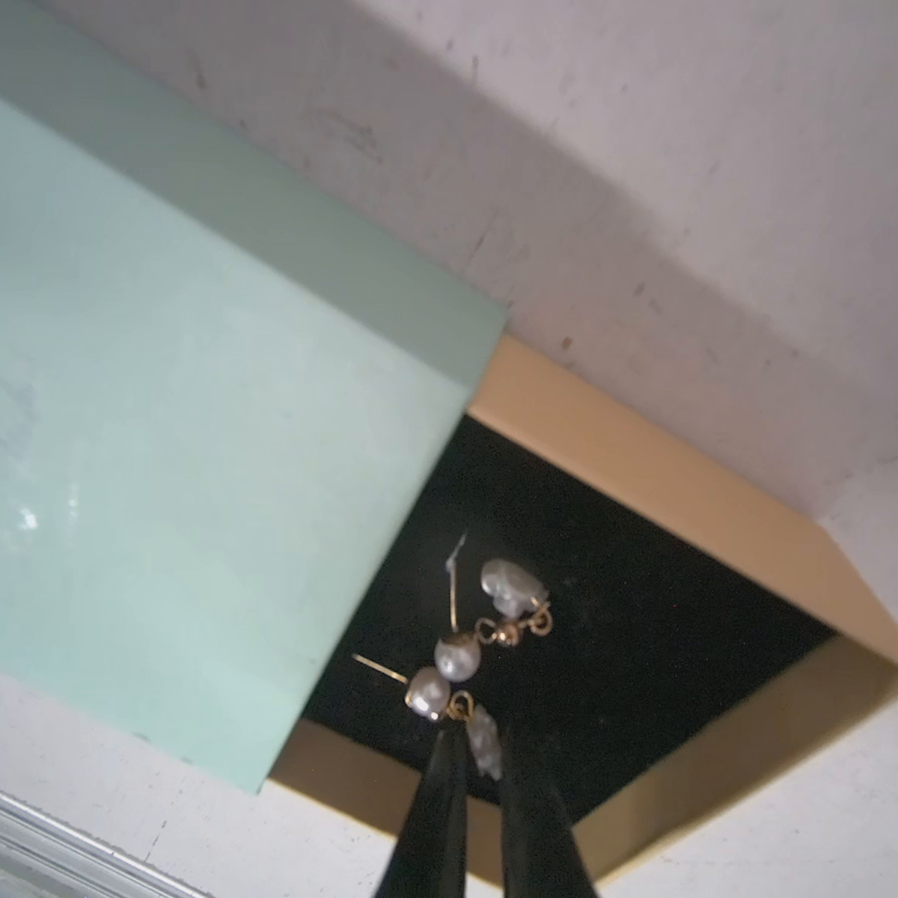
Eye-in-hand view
distance from fingertips to the mint-green sleeve at x=84, y=349 in centimetres? Tell me briefly. -> 8.6 cm, roughly.
